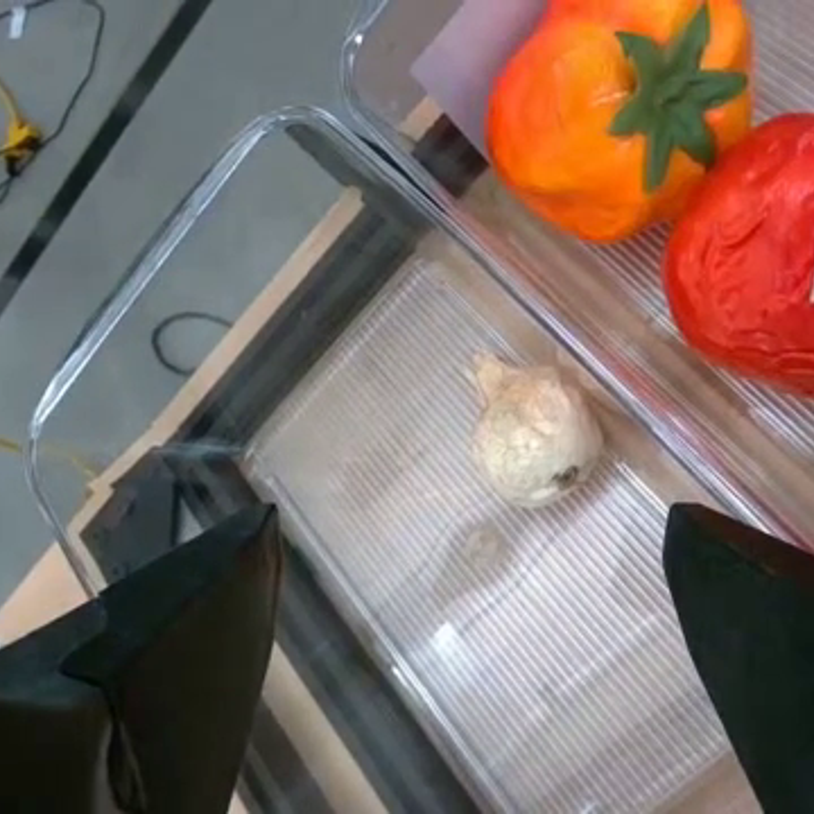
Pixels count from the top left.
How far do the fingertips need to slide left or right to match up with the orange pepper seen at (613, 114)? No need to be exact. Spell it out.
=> two inches right
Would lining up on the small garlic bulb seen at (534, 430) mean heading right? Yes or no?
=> yes
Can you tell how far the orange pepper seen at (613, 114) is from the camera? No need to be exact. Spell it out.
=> eight inches
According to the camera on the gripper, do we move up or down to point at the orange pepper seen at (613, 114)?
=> up
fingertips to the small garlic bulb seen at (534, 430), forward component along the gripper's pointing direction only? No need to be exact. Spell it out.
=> five inches
